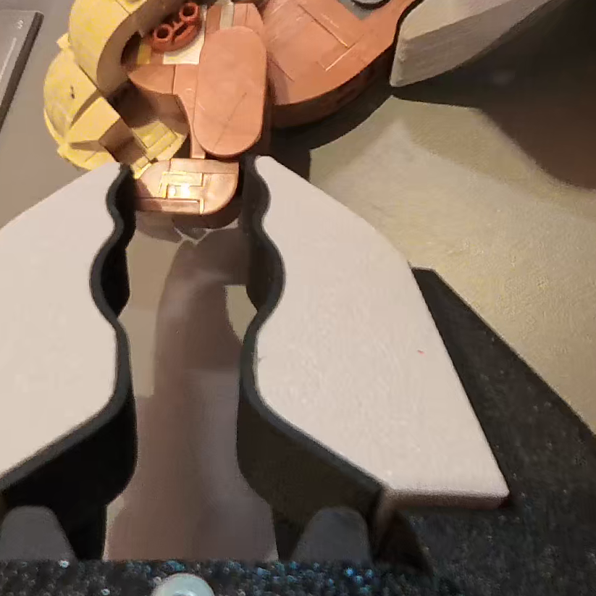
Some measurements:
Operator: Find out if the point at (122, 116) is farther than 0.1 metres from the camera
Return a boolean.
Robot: True
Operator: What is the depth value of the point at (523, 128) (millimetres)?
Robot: 156
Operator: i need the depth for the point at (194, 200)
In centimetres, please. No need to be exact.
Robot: 13
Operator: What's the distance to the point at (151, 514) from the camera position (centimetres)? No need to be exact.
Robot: 16
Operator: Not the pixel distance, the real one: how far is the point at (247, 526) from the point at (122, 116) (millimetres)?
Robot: 109
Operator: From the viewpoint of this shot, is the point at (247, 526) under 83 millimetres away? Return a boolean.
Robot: False
